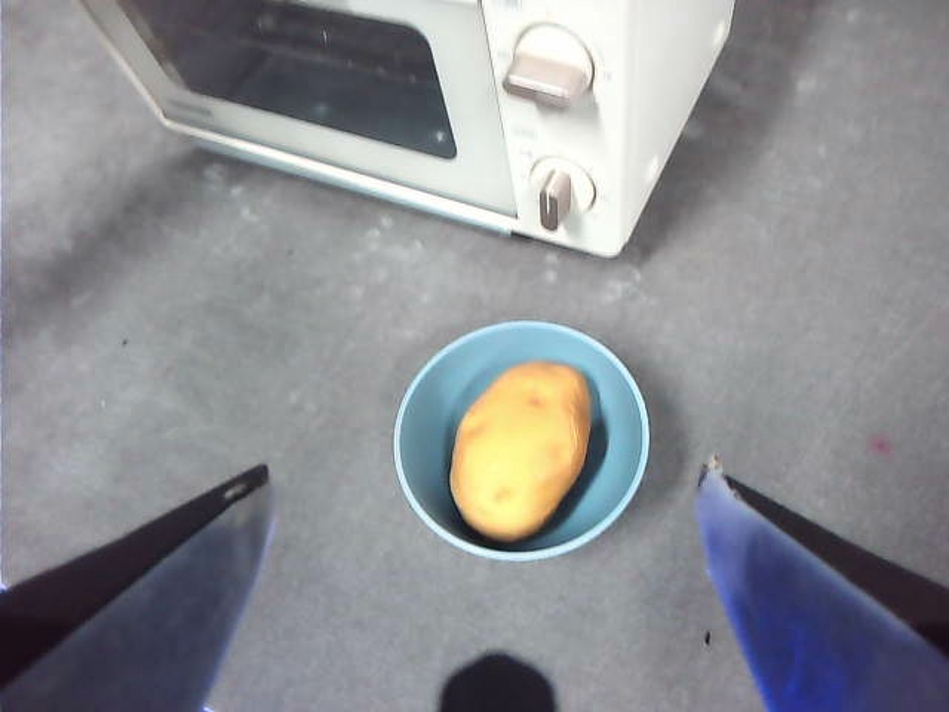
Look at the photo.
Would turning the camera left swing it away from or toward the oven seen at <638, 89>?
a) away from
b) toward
a) away from
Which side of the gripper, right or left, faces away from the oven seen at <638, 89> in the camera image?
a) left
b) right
a) left
